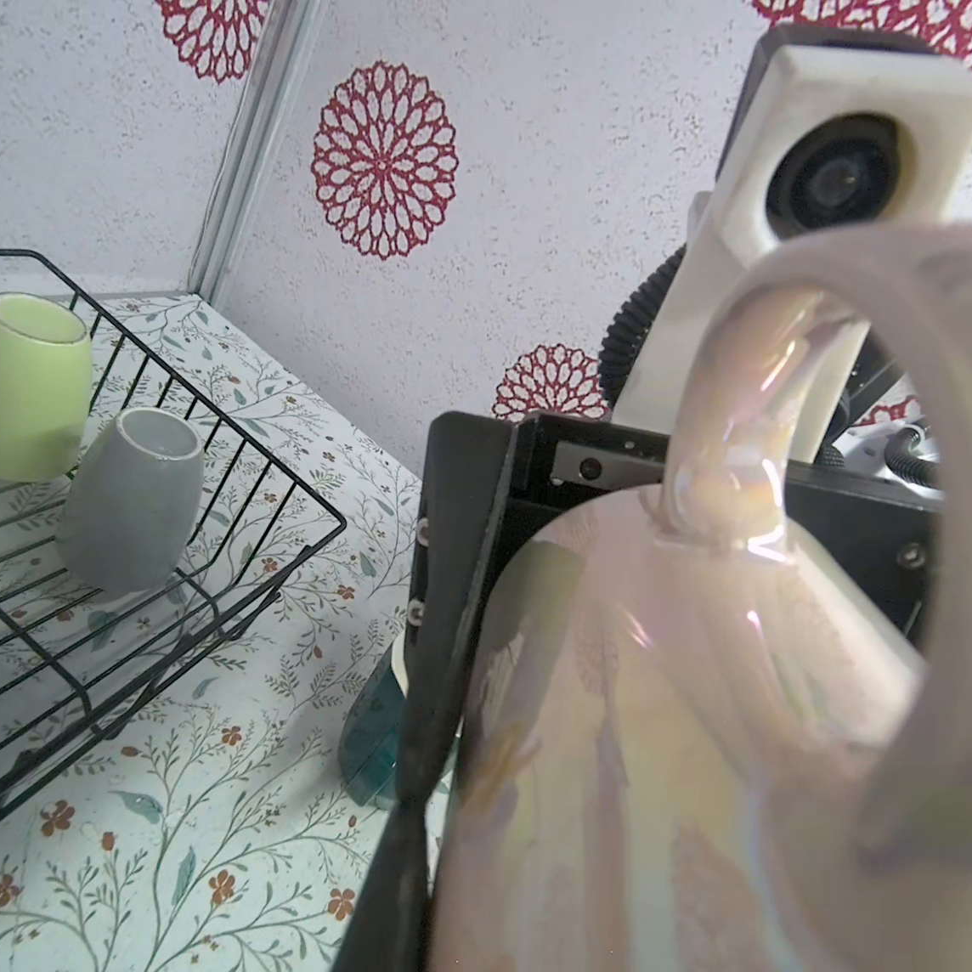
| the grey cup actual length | 12.2 centimetres |
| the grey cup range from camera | 36.0 centimetres |
